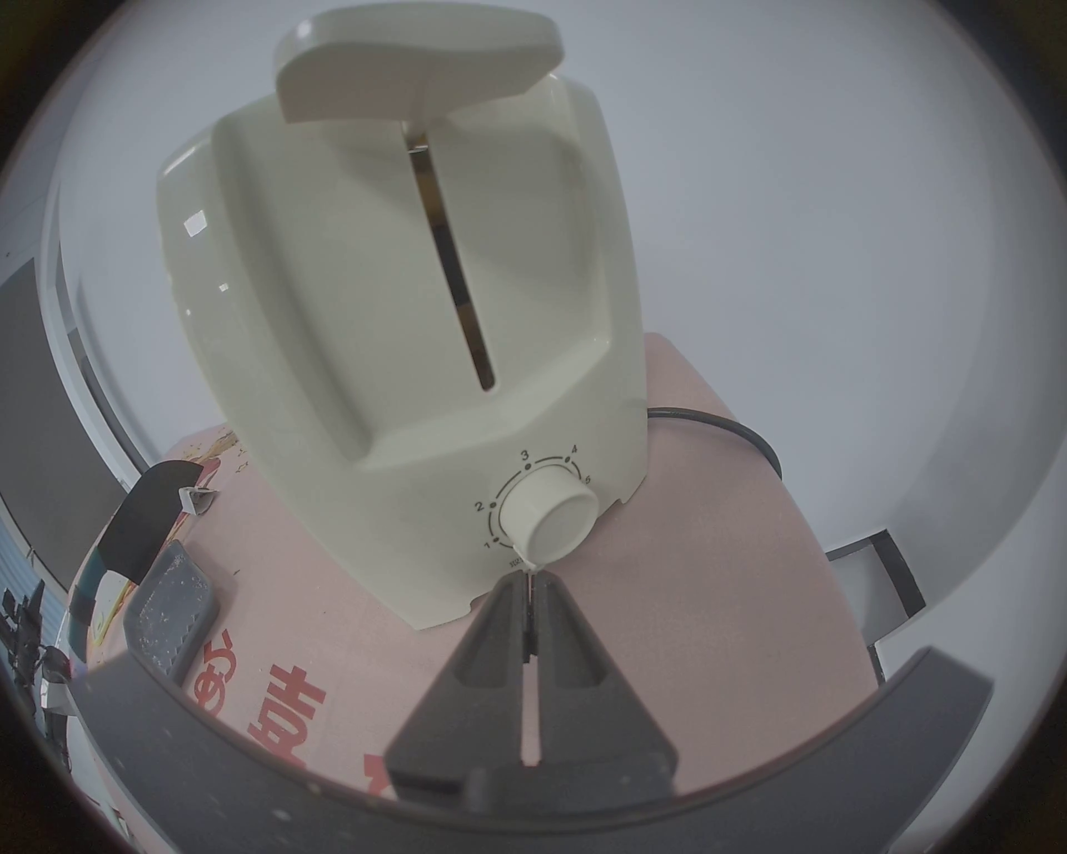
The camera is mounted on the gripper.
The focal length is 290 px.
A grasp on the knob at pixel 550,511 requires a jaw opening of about 1.1 inches.
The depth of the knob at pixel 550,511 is 3.0 inches.
